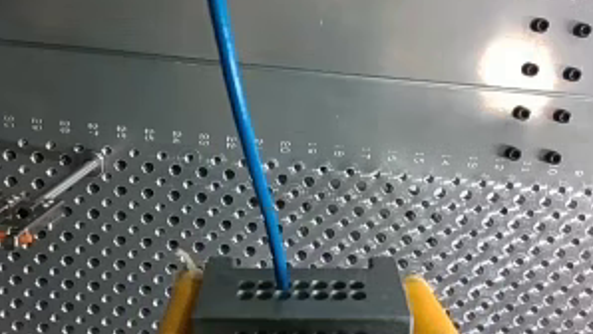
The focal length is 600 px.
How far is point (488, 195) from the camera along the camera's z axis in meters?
0.46

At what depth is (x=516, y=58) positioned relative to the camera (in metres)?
0.43

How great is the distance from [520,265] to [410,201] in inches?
4.07

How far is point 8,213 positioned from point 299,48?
0.22 metres

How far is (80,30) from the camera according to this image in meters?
0.42

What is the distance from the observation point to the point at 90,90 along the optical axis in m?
0.43

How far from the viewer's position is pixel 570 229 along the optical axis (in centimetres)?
46.5

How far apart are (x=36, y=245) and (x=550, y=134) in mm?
394

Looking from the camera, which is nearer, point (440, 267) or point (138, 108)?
point (138, 108)

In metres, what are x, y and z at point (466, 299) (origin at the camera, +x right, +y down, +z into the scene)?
(0.136, 0.106, 0.475)

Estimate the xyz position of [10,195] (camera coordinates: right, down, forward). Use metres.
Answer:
(-0.214, 0.022, 0.449)

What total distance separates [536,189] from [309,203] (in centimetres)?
17.1

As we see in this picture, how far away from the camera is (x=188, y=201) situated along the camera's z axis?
452 mm

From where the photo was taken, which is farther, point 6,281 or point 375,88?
point 6,281

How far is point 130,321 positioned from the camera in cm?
47.8

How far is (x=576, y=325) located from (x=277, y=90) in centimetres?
30.5

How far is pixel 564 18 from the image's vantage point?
1.391 ft

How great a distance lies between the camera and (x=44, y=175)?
44.5cm

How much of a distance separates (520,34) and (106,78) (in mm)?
292

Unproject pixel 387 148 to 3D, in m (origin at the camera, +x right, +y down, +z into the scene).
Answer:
(0.067, -0.014, 0.444)

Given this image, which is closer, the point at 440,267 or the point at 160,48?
the point at 160,48
